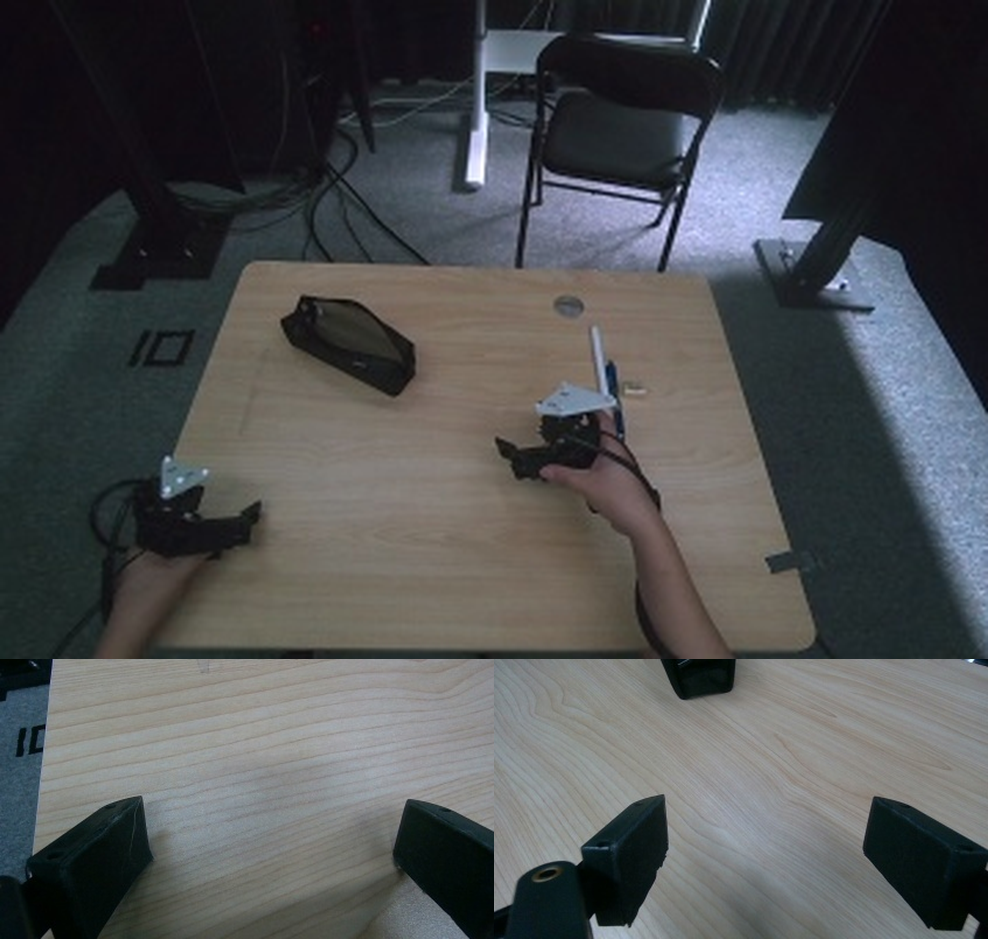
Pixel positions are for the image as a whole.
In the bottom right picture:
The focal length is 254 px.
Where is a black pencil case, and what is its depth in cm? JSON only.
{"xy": [699, 676], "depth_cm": 23.6}
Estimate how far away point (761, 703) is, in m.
0.246
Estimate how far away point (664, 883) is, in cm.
14.4
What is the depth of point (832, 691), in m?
0.258
